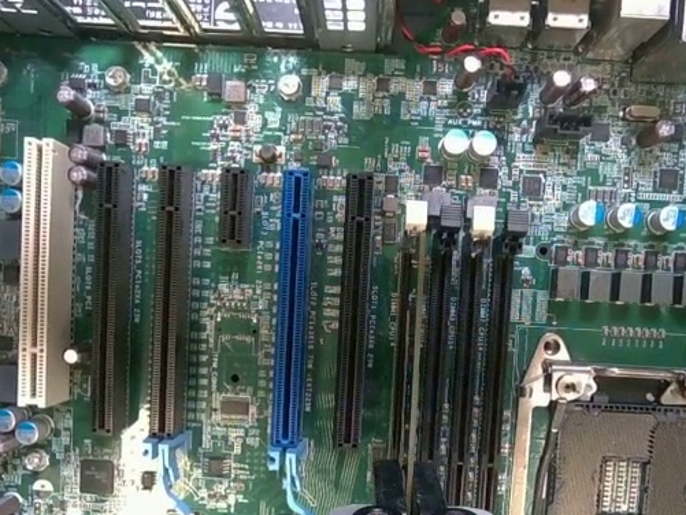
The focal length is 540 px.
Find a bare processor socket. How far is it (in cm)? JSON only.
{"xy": [627, 473], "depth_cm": 18.4}
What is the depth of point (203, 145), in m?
0.180
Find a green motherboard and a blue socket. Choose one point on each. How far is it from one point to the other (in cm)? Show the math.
Green motherboard: pixel (218, 392), depth ≈ 18.4 cm
Blue socket: pixel (288, 310), depth ≈ 17.4 cm
Gap across the image ≈ 3.7 cm
Depth gap = 18.4 − 17.4 = 1.0 cm
Total distance = √(gap across the image² + depth gap²) = √(3.7² + 1.0²) = 3.8 cm
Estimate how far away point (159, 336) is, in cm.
17.4
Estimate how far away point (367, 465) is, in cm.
18.5
